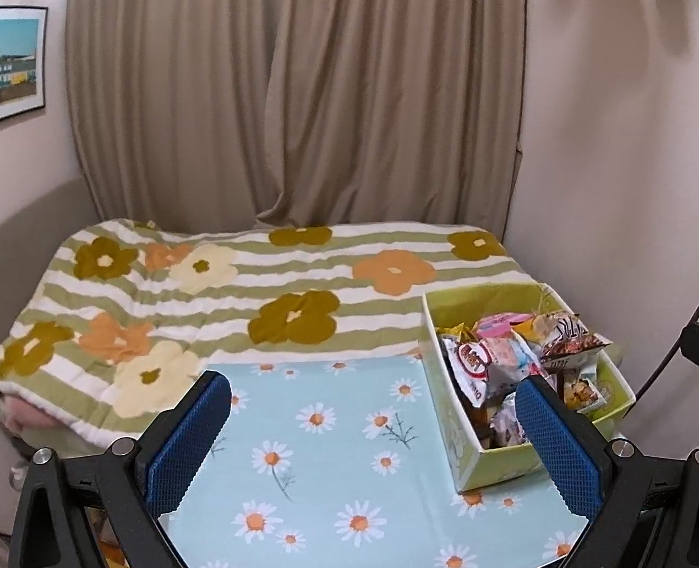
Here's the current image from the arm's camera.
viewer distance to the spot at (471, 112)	53.2 in
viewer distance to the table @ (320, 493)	15.2 in
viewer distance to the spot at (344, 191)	62.6 in
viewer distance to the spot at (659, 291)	25.2 in
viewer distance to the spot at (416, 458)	16.8 in
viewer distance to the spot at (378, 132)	54.0 in
